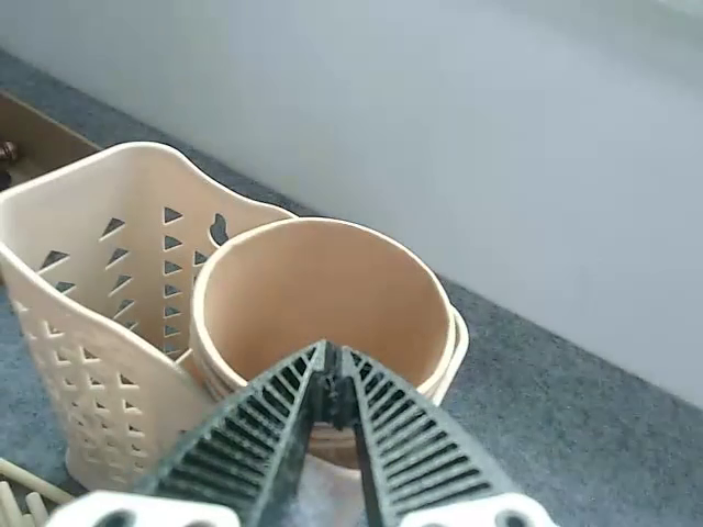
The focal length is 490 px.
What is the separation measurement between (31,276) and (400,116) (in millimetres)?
293

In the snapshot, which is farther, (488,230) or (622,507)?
(488,230)

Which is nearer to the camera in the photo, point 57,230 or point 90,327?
point 90,327

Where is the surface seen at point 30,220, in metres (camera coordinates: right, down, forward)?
(-0.111, -0.015, 0.165)

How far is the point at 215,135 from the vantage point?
1.538 ft

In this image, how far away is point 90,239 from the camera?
0.194 meters

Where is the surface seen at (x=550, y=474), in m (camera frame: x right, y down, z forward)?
(0.119, 0.134, 0.316)

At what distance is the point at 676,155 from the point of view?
31.2cm

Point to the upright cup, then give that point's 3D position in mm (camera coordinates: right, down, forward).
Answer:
[319,290], at (-17, 10, 182)

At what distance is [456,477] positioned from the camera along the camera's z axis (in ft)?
0.275

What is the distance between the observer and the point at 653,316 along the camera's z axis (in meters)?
0.375

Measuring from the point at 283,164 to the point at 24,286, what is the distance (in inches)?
12.76

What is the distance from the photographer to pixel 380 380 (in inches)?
4.45

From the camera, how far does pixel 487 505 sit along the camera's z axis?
7.4 cm

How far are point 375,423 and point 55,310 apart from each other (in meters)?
0.103

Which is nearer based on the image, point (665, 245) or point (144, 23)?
point (665, 245)

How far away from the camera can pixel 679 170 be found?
31.5 centimetres

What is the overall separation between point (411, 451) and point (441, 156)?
0.318 metres
